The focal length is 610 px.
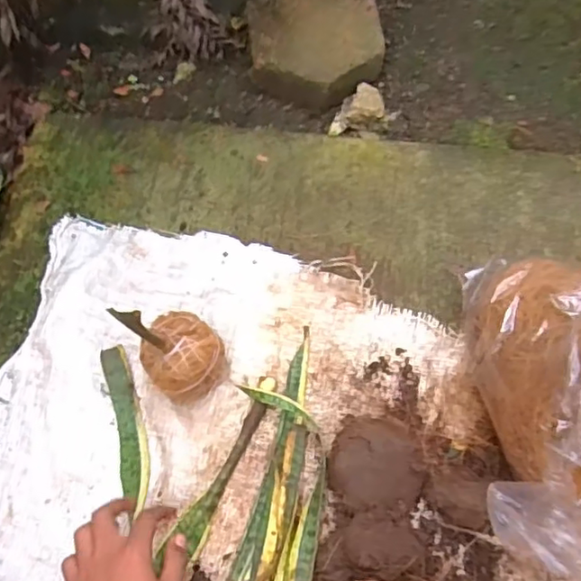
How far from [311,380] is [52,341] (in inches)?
11.82

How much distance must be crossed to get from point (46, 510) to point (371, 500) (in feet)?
1.15

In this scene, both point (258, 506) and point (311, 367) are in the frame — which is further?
point (311, 367)

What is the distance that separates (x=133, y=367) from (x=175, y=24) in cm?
55.1

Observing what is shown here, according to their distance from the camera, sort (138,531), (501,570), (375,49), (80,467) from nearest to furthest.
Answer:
(138,531) → (501,570) → (80,467) → (375,49)

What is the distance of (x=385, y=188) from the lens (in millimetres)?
821

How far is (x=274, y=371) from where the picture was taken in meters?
0.70

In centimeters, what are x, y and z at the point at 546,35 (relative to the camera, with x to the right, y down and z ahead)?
(40.1, -39.6, 98.7)

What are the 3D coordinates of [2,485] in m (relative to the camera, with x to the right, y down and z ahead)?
(-0.316, 0.214, 0.650)

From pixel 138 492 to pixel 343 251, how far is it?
379 millimetres

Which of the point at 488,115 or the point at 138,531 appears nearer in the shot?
the point at 138,531

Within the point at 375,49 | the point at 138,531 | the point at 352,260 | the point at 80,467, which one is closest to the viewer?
the point at 138,531

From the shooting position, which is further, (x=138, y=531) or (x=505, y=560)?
(x=505, y=560)

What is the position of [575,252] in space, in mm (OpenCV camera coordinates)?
(360, -47, 772)

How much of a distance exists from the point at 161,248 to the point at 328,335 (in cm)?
24.4

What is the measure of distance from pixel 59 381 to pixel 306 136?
47.2cm

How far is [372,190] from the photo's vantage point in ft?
2.69

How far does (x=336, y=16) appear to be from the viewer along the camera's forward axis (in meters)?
0.92

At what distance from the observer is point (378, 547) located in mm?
553

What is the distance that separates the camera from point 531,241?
0.78 m

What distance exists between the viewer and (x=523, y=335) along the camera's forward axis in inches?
23.78

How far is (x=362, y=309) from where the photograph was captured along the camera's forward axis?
2.416 feet

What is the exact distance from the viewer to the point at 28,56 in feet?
3.16
